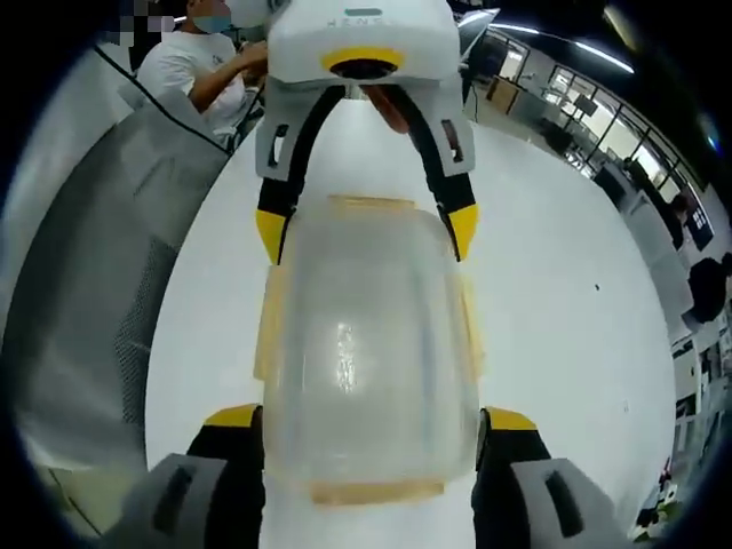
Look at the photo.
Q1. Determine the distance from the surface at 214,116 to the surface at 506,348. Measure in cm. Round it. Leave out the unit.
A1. 97

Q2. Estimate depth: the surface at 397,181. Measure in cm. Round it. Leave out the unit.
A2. 29

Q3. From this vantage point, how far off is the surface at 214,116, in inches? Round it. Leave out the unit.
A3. 21

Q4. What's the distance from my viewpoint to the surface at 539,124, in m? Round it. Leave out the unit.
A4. 2.76

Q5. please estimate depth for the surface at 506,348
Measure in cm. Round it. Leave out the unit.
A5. 20

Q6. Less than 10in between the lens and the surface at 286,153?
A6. Yes.

